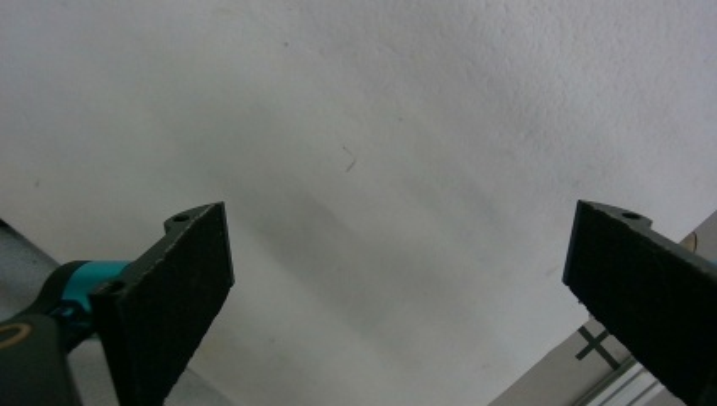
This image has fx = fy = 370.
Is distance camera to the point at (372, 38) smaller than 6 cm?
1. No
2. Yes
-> 1
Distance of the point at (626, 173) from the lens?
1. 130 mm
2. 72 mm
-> 1
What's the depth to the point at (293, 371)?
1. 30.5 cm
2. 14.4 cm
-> 2
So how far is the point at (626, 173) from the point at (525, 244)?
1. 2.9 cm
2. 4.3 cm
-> 2
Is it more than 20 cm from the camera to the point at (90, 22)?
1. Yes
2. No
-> 2
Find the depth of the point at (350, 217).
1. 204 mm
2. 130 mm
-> 2
